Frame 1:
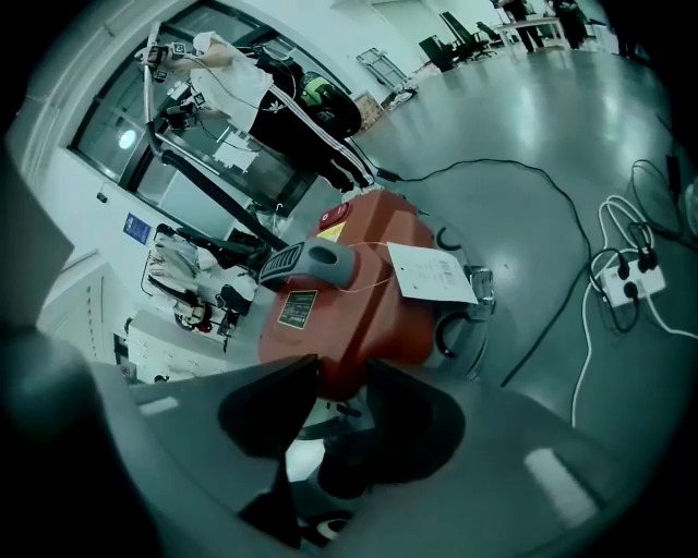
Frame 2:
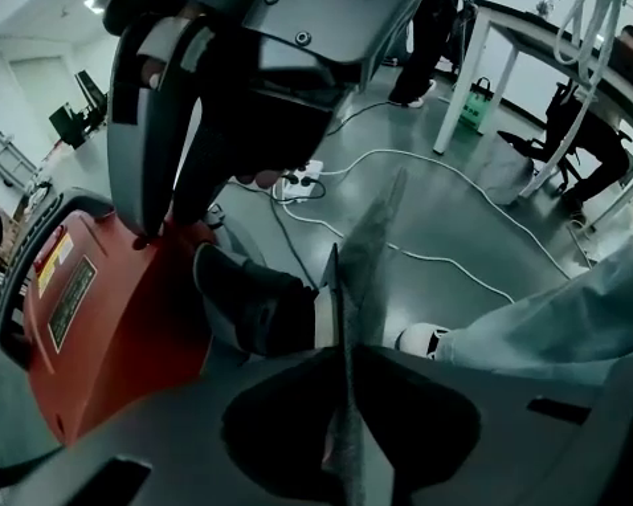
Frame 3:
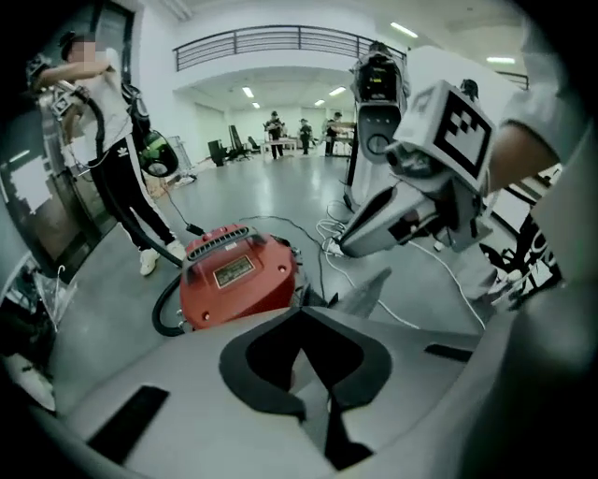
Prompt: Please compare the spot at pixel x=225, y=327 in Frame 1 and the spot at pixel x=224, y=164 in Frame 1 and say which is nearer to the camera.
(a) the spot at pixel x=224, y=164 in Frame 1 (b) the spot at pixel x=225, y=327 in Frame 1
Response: (a) the spot at pixel x=224, y=164 in Frame 1

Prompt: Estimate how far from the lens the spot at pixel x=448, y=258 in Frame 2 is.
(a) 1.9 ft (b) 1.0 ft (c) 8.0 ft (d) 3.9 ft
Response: (a) 1.9 ft

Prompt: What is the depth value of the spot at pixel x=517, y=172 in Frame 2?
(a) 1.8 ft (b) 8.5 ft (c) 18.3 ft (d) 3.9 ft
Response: (a) 1.8 ft

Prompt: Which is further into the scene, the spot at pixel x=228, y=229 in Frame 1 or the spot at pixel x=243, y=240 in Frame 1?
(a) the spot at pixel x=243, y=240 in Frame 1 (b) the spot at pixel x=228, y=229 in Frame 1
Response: (a) the spot at pixel x=243, y=240 in Frame 1

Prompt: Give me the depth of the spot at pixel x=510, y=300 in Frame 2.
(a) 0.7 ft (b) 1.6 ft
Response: (b) 1.6 ft

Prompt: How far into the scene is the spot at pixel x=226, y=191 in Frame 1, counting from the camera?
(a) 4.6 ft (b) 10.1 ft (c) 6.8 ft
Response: (c) 6.8 ft

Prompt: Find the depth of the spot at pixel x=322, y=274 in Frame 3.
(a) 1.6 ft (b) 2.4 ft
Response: (b) 2.4 ft

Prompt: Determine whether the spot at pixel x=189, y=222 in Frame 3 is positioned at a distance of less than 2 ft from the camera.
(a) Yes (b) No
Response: (b) No

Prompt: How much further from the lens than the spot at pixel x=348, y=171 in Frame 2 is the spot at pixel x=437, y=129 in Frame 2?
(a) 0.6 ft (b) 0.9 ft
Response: (b) 0.9 ft

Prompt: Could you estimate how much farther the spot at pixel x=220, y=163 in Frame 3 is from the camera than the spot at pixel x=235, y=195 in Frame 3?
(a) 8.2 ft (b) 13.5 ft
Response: (a) 8.2 ft

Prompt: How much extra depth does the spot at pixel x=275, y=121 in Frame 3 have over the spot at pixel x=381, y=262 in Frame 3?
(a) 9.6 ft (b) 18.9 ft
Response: (a) 9.6 ft

